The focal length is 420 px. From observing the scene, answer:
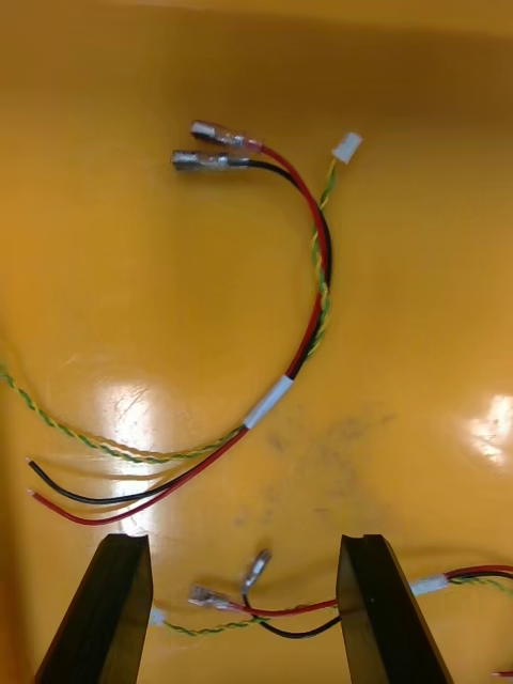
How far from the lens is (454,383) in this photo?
0.157 metres

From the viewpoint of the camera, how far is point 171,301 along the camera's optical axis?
14.4 cm

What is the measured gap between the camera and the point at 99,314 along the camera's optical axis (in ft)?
0.472

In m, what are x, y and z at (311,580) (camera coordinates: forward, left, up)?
(0.180, -0.028, -0.103)

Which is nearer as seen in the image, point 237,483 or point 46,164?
point 46,164

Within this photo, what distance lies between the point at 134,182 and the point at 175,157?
0.056ft

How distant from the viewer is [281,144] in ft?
0.431

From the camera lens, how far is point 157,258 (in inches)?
5.49

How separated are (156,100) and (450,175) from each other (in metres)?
0.096

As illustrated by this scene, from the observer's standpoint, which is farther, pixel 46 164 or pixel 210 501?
pixel 210 501

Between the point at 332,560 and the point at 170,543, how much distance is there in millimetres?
69

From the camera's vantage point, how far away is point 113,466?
0.526ft

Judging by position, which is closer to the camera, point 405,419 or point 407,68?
point 407,68

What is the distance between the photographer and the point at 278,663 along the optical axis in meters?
0.193

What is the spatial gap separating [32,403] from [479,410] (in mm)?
167

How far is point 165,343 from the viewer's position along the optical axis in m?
0.148

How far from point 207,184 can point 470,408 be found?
0.127m

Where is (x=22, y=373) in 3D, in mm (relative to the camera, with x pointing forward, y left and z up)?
(148, 79, -11)

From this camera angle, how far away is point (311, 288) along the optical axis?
0.144 metres

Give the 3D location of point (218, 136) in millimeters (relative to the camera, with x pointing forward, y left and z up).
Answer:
(124, 9, 61)

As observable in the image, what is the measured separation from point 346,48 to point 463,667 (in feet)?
0.869
